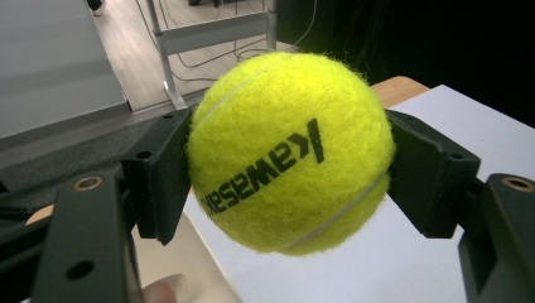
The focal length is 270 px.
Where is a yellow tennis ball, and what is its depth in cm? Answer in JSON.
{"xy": [290, 144], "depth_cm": 7.8}
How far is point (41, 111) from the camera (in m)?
1.368
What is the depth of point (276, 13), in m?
1.864
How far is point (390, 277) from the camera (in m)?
0.303
